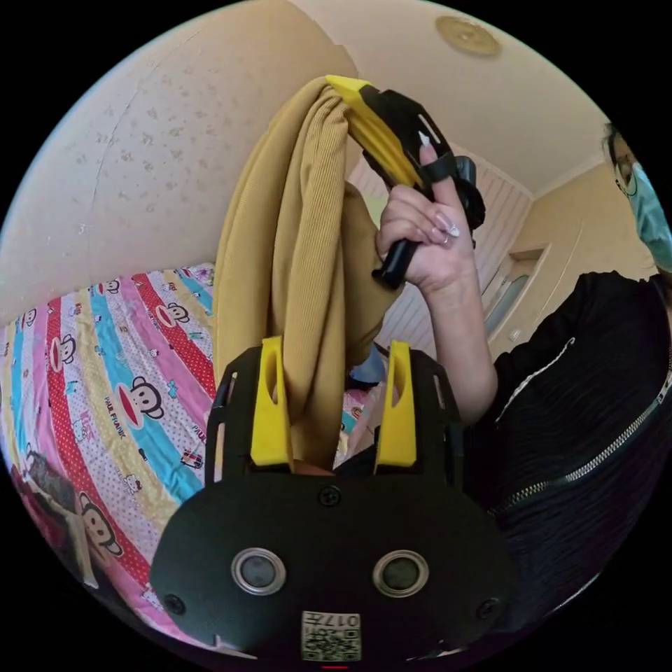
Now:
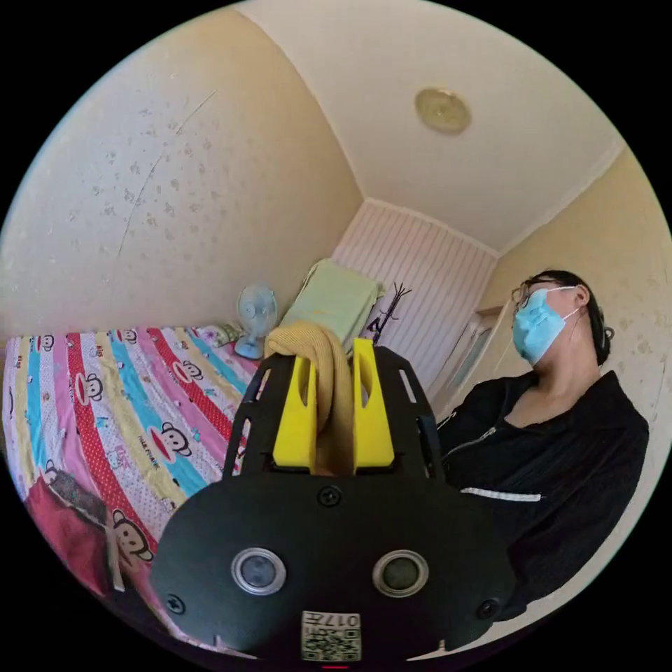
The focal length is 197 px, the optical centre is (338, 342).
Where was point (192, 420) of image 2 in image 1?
[170, 371]
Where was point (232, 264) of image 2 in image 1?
[224, 191]
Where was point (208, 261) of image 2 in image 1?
[196, 189]
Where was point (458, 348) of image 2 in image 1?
[490, 293]
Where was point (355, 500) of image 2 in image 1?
on the gripper
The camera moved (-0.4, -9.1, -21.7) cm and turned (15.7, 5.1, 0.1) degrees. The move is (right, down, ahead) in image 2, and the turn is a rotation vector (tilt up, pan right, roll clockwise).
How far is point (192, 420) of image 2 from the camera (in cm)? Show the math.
Same point in image 1: (170, 371)
Lens distortion: too large to triangulate
Estimated depth ≈ 60.6 cm
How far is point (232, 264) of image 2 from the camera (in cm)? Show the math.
Same point in image 1: (224, 191)
Lens distortion: too large to triangulate
Estimated depth ≈ 118.6 cm
